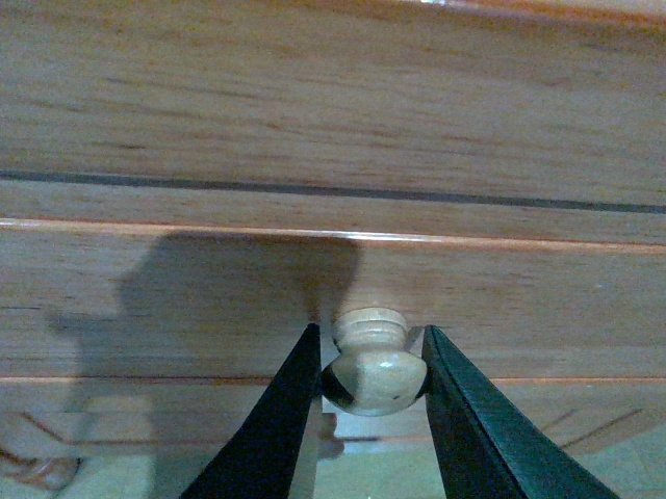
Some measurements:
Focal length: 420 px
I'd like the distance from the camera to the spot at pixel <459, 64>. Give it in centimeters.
approximately 5.2 cm

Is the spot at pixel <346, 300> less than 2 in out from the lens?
no

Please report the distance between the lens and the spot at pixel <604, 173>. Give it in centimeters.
approximately 6.6 cm

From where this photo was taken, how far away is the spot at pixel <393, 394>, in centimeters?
approximately 8.5 cm

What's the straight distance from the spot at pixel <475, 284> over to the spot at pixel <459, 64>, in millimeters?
approximately 48 mm

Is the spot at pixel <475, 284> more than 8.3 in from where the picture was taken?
no

